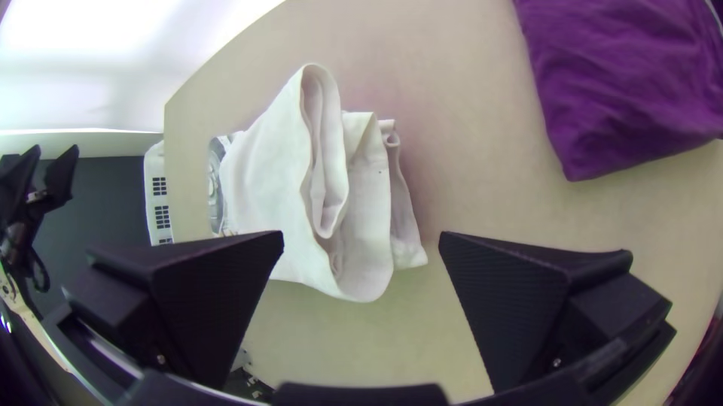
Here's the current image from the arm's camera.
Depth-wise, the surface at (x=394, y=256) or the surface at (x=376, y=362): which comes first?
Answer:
The surface at (x=394, y=256).
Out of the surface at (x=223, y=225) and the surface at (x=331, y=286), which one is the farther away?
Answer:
The surface at (x=223, y=225).
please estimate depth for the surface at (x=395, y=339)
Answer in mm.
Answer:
262 millimetres.
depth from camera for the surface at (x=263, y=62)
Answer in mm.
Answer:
349 millimetres.
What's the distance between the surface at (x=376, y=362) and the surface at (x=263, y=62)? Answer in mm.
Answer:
461 millimetres.
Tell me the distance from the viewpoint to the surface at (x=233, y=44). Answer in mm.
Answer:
395 millimetres.
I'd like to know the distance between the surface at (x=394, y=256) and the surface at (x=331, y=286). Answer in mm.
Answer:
55 millimetres.
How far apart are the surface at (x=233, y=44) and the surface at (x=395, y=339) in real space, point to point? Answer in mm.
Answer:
536 millimetres.
